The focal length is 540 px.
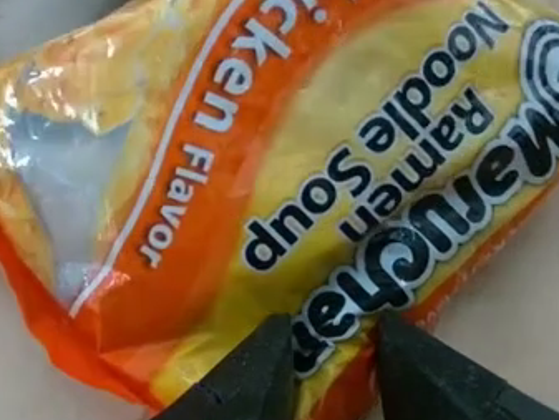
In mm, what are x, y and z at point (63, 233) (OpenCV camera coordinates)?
(-42, 5, 104)

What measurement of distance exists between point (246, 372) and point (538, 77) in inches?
3.60

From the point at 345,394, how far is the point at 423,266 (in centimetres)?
2.9

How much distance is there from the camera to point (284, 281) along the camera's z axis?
103 mm

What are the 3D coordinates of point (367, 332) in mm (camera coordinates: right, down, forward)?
(17, 24, 103)

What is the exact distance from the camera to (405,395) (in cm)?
8.5

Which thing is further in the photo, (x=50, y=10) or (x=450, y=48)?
(x=50, y=10)

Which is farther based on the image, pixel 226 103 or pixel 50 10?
pixel 50 10

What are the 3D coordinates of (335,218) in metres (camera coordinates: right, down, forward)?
(0.011, 0.002, 0.105)

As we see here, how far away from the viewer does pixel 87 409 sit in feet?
0.347

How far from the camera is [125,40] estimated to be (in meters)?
0.111

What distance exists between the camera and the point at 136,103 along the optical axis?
107 millimetres

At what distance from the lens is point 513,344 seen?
0.379 feet

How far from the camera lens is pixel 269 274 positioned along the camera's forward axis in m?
0.103

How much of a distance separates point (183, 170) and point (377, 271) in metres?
0.043

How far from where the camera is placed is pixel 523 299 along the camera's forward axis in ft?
0.401

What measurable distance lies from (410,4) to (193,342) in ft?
0.271

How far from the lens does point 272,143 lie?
0.107m

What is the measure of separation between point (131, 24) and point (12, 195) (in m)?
0.042
